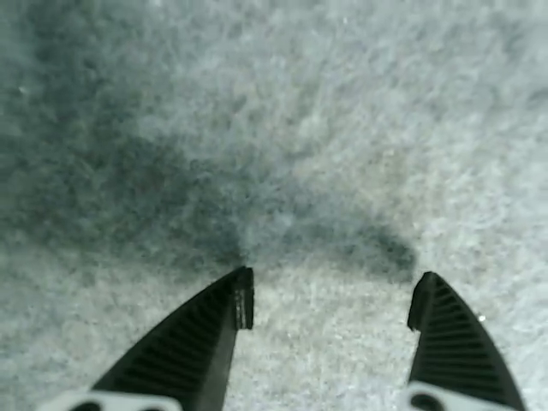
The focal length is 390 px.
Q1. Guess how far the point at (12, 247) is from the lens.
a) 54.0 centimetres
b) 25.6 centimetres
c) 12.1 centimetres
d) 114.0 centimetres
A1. c

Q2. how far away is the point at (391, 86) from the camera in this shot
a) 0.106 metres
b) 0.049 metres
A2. a

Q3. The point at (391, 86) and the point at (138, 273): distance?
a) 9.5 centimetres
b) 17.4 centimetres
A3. a

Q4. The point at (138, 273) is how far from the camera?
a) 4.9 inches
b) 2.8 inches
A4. a

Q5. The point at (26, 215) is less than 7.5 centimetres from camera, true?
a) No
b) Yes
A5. a

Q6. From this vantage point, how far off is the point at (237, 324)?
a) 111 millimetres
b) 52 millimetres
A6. a

